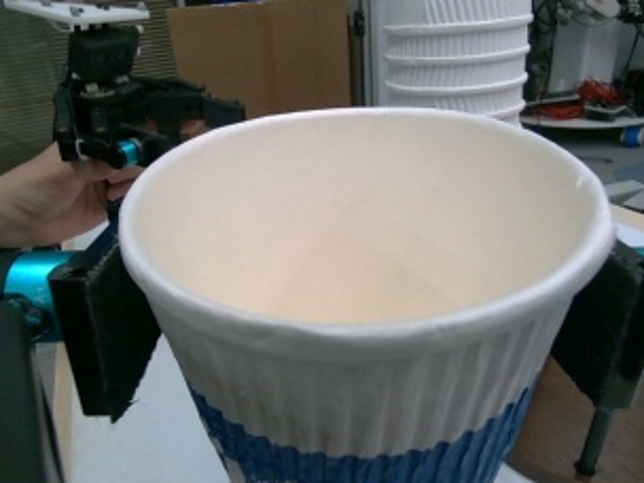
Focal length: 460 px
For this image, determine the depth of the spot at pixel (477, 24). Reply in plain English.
About 0.228 metres.
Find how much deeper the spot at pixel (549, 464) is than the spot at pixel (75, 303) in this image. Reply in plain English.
Approximately 0.157 metres.
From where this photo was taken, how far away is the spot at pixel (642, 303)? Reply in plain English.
It's about 0.071 metres away.
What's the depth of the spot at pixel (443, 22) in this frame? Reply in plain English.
The camera is 0.231 metres from the spot at pixel (443, 22).
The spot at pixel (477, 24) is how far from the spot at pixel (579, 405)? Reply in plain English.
My estimate is 0.209 metres.
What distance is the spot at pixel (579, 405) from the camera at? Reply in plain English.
That's 0.257 metres.
